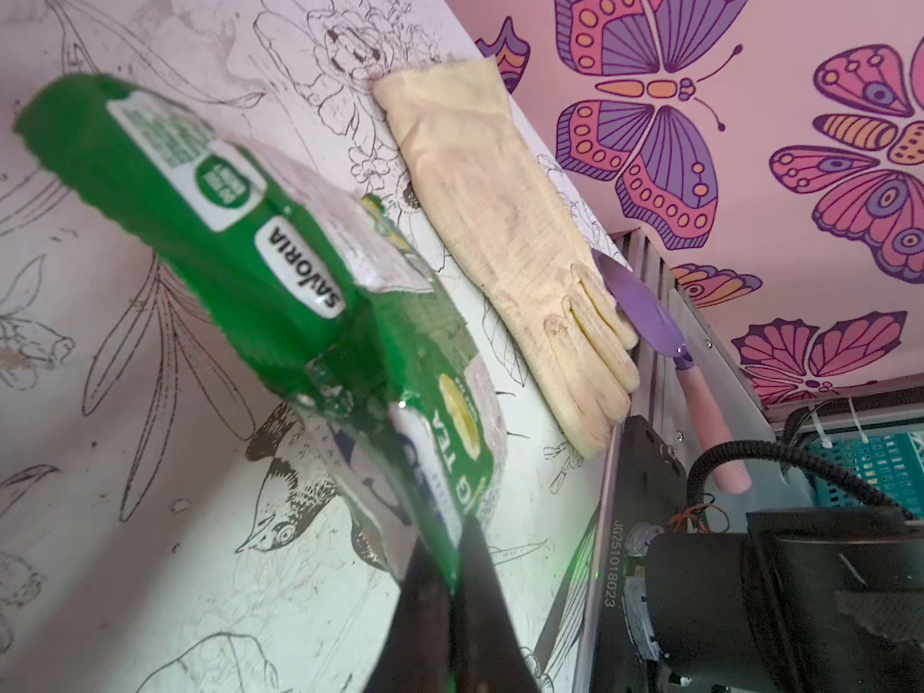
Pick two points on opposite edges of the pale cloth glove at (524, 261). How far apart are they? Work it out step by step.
Actual size ≈ 23.4 cm
Opposite edges: (424, 69), (610, 427)
Apparent size = √((610 - 424)² + (427 - 69)²) = 403 px
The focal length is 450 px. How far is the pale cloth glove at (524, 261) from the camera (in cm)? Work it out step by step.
Distance = focal length × actual size / apparent size = 450 × 23.4 / 403 = 26.1 cm
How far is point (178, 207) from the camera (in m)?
0.077
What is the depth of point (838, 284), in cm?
42.5
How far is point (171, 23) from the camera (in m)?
0.185
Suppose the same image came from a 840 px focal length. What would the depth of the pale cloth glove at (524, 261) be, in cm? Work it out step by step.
Distance = focal length × actual size / apparent size = 840 × 23.4 / 403 = 48.8 cm
